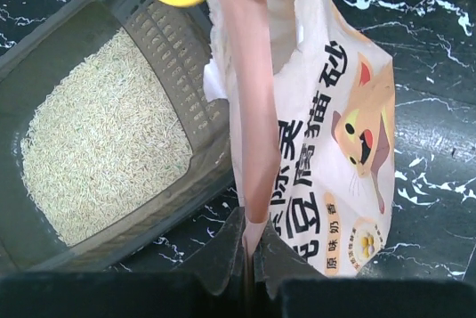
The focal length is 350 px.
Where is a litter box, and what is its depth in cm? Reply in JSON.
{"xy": [12, 236], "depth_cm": 41.8}
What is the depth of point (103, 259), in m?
0.356
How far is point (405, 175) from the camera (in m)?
0.353
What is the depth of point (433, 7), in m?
0.343
